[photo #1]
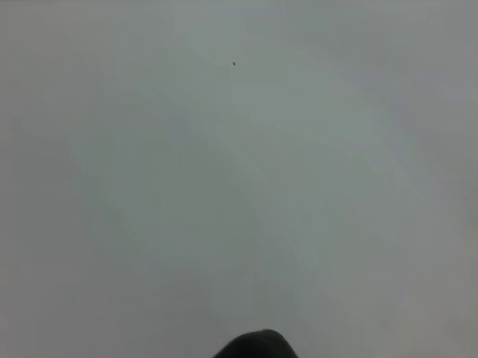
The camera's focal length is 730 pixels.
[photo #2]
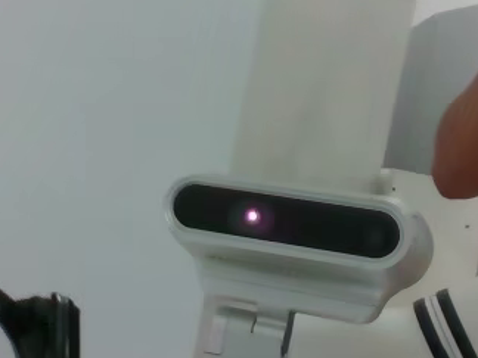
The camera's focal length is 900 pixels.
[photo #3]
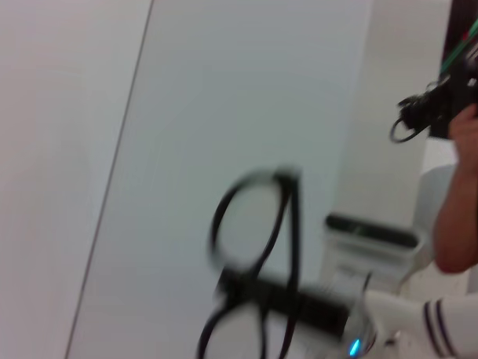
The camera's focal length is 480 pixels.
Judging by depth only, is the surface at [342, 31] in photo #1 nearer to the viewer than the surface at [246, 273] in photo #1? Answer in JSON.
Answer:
{"value": false}
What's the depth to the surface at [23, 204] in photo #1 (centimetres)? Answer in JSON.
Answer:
{"value_cm": 35.4}
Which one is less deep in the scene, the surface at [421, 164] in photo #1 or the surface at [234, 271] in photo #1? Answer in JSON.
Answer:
{"value": "surface at [234, 271] in photo #1"}
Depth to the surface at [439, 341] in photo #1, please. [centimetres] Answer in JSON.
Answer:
{"value_cm": 38.0}
